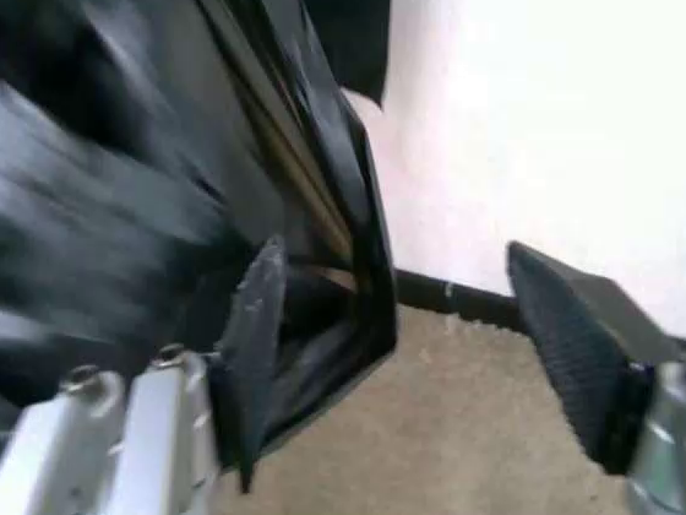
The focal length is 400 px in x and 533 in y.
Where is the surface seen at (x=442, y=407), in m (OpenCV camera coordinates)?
(0.138, 0.155, 0.548)

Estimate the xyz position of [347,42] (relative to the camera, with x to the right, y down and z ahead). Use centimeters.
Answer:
(0.4, -14.8, 36.5)

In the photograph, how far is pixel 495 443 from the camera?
518 millimetres

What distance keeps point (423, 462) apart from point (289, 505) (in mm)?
175

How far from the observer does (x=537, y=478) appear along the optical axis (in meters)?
0.49

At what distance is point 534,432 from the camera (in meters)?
0.52

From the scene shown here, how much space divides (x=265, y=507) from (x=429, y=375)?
0.26 meters

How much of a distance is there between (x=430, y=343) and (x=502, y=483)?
17.1 centimetres

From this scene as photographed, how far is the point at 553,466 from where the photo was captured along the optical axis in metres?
0.49

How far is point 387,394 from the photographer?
22.16 inches

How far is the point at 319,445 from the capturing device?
533mm

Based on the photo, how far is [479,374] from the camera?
567mm

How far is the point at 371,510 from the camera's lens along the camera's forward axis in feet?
1.60

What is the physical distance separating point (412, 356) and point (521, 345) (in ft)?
0.53

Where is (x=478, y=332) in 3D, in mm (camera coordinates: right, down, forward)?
(204, 85, 599)

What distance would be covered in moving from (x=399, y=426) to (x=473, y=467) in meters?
0.10

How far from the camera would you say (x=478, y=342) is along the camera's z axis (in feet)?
1.94
